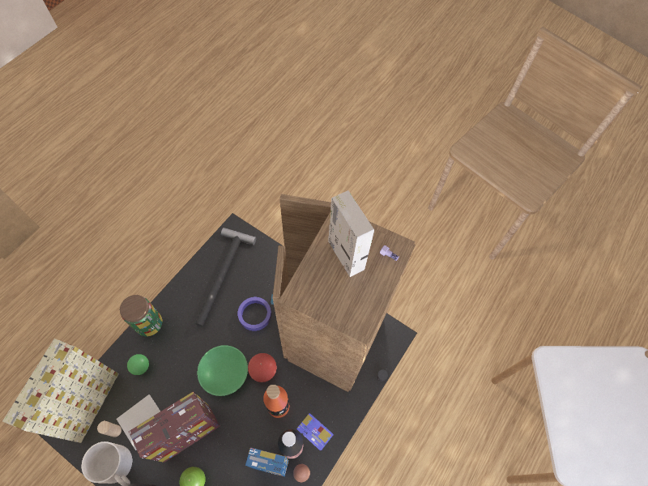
<question>Out of the bottle located at [276, 401] and the surface at [146, 235], which is closer in?
1: the surface at [146, 235]
2: the bottle located at [276, 401]</question>
<answer>2</answer>
<question>depth check: the box located at [174, 428] beyond the surface at [11, 206]?
1: No
2: Yes</question>
<answer>1</answer>
<question>Please give distance of the box located at [174, 428] from the cylinder located at [108, 428].
1: 0.8 feet
2: 1.6 feet</question>
<answer>1</answer>
<question>The cylinder located at [108, 428] is how far from the camera?
1: 4.1 feet
2: 1.9 feet</question>
<answer>1</answer>
<question>The mug located at [107, 463] — depth?
1: 2.9 feet
2: 4.2 feet</question>
<answer>2</answer>
